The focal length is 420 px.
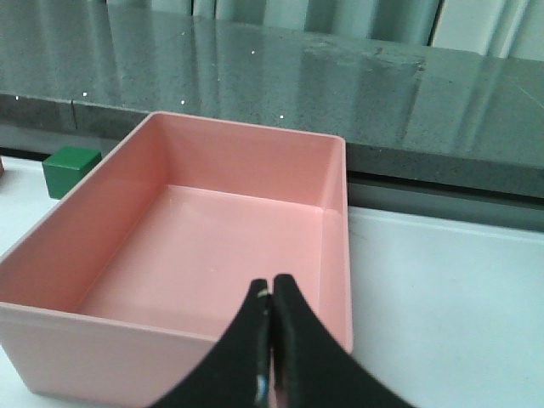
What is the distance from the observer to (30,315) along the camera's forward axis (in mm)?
255

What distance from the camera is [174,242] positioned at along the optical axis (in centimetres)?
46.4

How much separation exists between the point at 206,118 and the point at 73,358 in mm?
315

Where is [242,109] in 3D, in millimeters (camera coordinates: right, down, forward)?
(-37, -117, 578)

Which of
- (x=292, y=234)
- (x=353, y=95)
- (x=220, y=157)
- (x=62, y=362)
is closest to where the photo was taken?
(x=62, y=362)

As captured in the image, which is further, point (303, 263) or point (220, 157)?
point (220, 157)

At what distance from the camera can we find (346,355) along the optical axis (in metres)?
0.076

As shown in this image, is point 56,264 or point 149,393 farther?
point 56,264

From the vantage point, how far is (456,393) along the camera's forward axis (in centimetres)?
34.5

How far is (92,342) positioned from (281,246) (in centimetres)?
24.9

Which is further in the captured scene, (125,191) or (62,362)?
(125,191)

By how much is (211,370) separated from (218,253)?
1.274 feet

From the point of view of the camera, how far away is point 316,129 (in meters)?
0.542

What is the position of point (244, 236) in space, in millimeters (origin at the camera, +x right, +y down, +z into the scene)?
(-29, 49, 485)

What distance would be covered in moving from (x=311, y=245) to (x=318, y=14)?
31.00 inches

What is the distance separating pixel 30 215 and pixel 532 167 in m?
0.598

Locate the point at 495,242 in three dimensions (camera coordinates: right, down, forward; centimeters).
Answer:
(28.4, 6.1, 53.0)

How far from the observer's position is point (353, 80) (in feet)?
2.459

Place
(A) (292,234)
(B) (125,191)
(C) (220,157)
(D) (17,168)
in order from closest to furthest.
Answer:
(B) (125,191) < (A) (292,234) < (C) (220,157) < (D) (17,168)

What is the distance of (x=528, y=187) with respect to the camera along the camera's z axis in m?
0.519

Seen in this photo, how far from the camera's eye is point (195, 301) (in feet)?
1.296

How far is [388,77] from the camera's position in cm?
78.8

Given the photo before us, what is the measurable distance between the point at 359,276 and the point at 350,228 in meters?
0.086
